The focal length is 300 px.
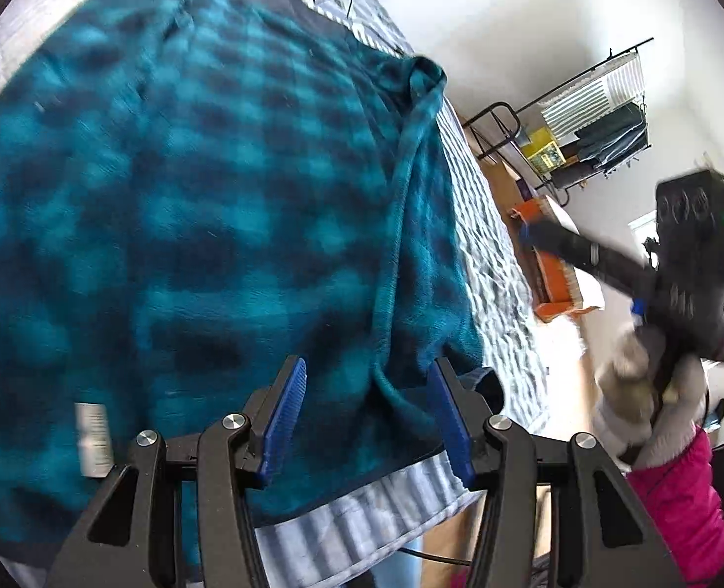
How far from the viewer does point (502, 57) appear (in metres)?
1.553

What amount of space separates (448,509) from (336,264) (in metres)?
0.215

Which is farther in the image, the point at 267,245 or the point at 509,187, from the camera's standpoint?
the point at 509,187

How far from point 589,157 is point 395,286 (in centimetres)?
273.6

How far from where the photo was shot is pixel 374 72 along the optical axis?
343mm

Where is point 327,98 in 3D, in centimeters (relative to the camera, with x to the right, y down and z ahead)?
(-3.4, -18.9, 25.1)

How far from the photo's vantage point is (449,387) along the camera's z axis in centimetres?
9.9

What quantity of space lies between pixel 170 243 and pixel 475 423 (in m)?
0.149

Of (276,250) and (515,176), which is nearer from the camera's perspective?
(276,250)

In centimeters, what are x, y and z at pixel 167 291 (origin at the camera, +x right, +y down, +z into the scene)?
(-8.9, -0.1, 11.9)

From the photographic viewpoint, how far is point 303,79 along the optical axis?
0.243 metres

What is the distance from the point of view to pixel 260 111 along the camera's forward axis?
194mm

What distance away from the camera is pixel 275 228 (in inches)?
6.78

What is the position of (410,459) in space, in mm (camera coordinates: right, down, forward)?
(31, 105, 172)

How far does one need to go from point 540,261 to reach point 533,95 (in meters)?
1.572

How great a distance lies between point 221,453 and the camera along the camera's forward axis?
2.57 inches

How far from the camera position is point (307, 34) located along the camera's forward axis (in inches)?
11.02

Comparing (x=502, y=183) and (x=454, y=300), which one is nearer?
(x=454, y=300)

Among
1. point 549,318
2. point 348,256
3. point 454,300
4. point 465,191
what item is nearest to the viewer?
point 348,256

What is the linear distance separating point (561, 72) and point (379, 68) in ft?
8.303

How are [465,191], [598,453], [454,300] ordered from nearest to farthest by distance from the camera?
[598,453] < [454,300] < [465,191]

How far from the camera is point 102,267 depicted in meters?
0.090

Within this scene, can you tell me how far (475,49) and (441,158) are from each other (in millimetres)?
2069
